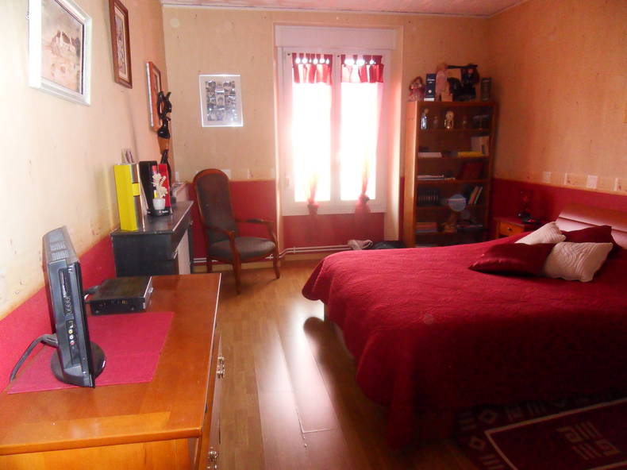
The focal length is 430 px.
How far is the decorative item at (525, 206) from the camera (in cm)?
384.0
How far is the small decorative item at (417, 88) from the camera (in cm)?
451.4
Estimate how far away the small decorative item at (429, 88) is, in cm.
453.9
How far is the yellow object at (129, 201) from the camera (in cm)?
209.6
